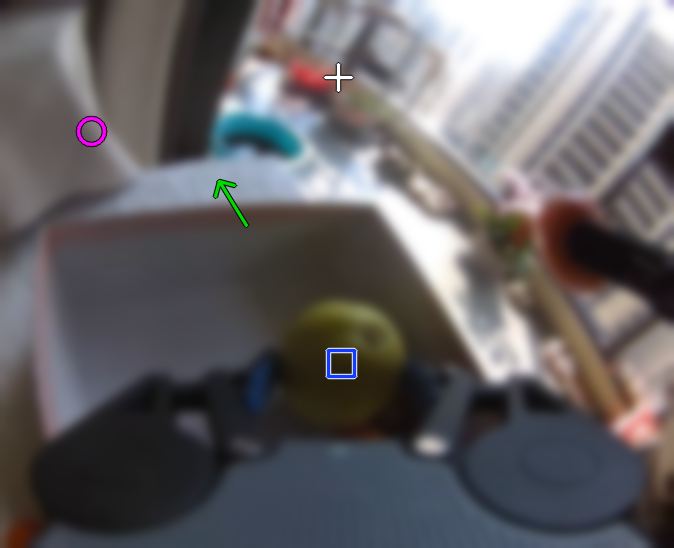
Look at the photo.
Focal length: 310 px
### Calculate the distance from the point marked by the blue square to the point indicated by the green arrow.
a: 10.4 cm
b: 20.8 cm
b

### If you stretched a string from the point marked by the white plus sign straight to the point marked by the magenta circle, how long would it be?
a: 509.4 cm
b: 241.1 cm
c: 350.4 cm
b

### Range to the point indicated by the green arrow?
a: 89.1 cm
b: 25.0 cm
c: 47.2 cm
b

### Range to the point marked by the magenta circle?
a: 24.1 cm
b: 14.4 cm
b

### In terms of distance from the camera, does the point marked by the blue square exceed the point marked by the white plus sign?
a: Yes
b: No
b

